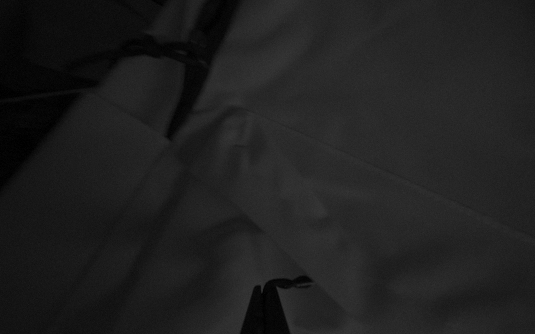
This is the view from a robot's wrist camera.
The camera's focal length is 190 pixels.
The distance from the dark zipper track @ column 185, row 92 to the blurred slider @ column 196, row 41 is 1.3 inches.
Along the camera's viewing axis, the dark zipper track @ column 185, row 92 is 5.0 inches out.
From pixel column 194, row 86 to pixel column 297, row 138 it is 3.1 inches.
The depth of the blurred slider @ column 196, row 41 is 5.0 inches.
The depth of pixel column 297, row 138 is 4.9 inches.
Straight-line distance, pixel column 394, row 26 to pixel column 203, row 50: 5.2 inches.
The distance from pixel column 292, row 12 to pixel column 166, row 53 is 3.7 inches.
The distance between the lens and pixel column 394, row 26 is 5.0 inches.
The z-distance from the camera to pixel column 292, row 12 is 5.2 inches.
